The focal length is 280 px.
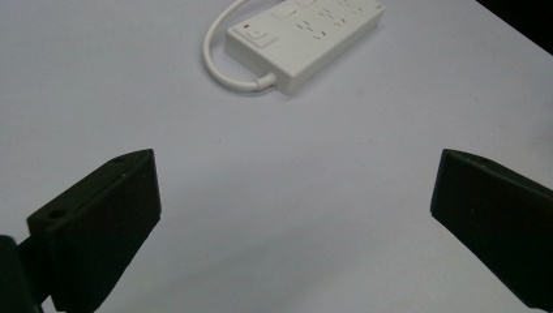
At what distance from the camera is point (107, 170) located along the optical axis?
0.07 m

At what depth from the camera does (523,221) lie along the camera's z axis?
67mm

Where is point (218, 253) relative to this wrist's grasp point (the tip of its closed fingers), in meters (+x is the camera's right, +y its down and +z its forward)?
(-0.047, 0.060, 0.070)

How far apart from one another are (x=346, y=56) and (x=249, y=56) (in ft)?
0.40

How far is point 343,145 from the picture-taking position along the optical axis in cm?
25.3

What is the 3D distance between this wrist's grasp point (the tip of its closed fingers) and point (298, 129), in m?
0.14

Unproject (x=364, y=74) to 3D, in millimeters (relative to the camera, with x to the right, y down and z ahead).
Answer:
(98, -92, 316)

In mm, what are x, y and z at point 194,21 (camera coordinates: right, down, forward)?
(-90, -149, 310)

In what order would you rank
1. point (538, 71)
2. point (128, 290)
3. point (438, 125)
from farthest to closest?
point (538, 71), point (438, 125), point (128, 290)

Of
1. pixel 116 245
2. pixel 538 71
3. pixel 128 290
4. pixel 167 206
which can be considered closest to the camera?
pixel 116 245

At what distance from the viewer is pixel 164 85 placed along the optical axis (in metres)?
0.25

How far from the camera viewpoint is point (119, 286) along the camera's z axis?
0.529ft

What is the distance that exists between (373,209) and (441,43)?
307 millimetres

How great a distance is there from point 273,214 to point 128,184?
139 mm

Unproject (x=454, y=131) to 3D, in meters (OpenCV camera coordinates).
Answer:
(0.188, -0.027, 0.297)

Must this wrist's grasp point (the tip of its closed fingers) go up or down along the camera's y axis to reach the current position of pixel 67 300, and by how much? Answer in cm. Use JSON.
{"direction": "down", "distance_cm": 2.7}

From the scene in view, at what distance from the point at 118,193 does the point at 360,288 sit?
171 millimetres

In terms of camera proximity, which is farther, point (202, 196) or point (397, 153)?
point (397, 153)

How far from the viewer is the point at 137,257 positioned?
17.1 cm

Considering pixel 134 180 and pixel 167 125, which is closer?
pixel 134 180

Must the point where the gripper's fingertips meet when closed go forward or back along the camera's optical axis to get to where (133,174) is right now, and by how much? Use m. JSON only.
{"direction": "back", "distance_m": 0.036}

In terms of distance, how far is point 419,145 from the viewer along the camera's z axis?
0.896ft

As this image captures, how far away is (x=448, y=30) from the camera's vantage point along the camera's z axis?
0.42 m

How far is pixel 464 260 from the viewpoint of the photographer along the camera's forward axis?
0.21 metres

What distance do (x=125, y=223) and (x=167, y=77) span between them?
0.21 meters

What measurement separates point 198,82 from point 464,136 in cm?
27.5

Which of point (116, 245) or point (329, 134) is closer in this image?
point (116, 245)
